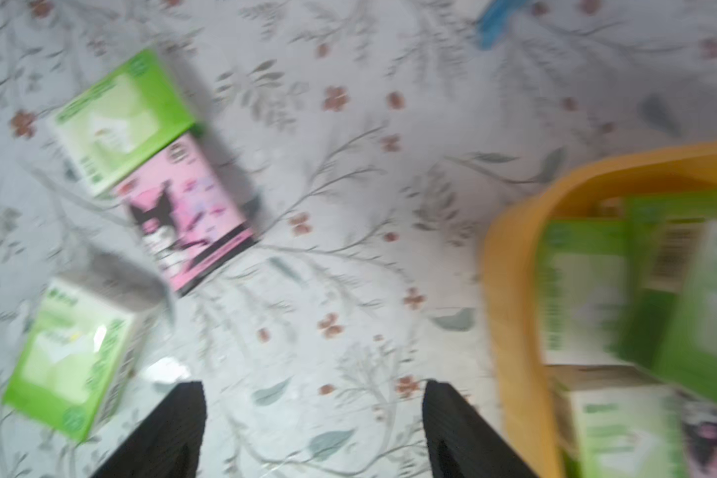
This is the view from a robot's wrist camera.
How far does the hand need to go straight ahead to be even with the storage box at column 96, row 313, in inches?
About 3 in along the axis.
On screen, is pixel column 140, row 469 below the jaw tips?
Yes.
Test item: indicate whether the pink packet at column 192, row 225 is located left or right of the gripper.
It's left for the pink packet at column 192, row 225.
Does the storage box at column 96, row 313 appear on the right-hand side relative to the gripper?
No.
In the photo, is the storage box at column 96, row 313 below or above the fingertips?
The storage box at column 96, row 313 appears above the fingertips in the photo.
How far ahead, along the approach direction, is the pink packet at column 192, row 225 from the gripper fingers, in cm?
10 cm along the approach axis.
